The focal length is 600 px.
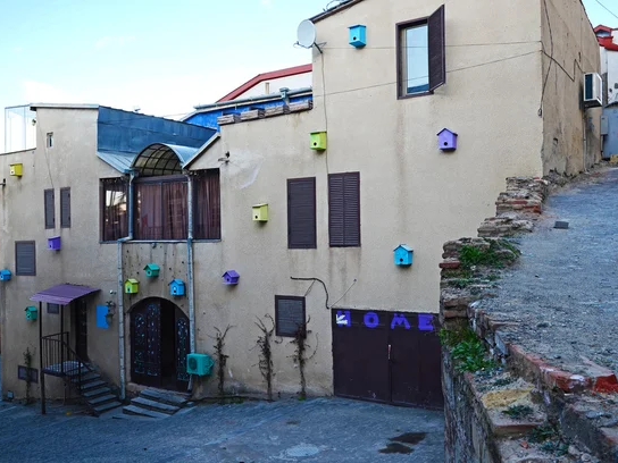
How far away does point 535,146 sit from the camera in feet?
33.1

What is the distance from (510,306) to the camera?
506 centimetres

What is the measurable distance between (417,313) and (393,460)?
10.5 ft

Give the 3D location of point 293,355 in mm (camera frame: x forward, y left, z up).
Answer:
(12611, 320, -2609)

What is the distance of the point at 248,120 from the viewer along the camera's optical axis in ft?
43.6

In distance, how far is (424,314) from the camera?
11044 mm

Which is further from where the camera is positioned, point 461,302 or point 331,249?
point 331,249

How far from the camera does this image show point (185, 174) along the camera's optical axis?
14314 mm

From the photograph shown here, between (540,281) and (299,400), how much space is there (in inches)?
297

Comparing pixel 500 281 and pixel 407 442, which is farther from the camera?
pixel 407 442

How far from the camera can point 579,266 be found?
655 centimetres

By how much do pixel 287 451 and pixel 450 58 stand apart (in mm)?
7367

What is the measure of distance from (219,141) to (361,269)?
460 centimetres

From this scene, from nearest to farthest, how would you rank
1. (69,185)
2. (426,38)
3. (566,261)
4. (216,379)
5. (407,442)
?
(566,261)
(407,442)
(426,38)
(216,379)
(69,185)

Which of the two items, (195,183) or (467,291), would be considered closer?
(467,291)

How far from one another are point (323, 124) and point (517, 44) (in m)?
3.99

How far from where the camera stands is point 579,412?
2.76m

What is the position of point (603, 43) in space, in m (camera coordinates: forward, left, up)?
(17.71, -8.78, 5.60)

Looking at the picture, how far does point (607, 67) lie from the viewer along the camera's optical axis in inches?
686

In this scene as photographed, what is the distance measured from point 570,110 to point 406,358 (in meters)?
6.34

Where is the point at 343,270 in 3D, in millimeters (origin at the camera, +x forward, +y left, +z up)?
(11988, -693, -783)

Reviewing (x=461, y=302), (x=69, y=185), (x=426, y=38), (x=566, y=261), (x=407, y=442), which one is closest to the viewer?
(x=461, y=302)

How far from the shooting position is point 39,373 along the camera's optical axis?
17.7 metres
